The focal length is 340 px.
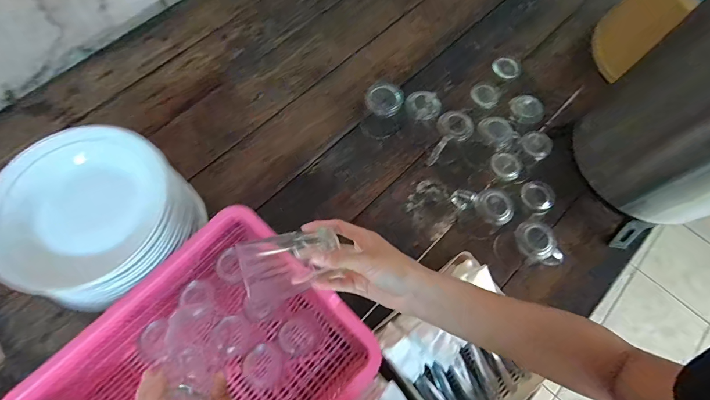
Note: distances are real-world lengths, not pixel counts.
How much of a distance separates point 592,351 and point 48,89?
1.016 metres

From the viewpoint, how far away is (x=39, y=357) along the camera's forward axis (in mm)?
581

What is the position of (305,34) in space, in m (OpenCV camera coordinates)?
(-0.112, -0.373, 0.771)

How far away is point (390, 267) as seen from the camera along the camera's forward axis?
322 mm

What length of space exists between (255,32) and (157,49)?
223 mm

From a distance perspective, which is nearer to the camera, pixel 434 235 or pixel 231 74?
pixel 434 235

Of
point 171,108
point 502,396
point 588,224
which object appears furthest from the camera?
point 171,108

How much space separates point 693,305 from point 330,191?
1.446m

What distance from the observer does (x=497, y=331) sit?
1.070 feet

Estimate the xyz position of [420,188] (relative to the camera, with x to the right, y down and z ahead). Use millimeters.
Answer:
(127, -23, 659)

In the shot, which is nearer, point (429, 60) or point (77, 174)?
point (77, 174)

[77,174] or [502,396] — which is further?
[502,396]

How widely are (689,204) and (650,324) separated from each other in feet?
3.275

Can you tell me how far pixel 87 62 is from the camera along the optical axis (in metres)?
0.751

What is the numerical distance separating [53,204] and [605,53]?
3.319 feet

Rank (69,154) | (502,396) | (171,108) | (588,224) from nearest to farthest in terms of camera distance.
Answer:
(69,154)
(502,396)
(588,224)
(171,108)

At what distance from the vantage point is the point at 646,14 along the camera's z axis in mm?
632

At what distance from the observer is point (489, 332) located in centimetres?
32.7

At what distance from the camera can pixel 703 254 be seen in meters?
1.295

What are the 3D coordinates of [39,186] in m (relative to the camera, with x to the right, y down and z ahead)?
(-0.398, -0.016, 0.431)

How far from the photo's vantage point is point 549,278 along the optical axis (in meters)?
0.594

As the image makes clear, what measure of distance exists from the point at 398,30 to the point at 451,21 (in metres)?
0.123

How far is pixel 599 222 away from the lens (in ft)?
2.053
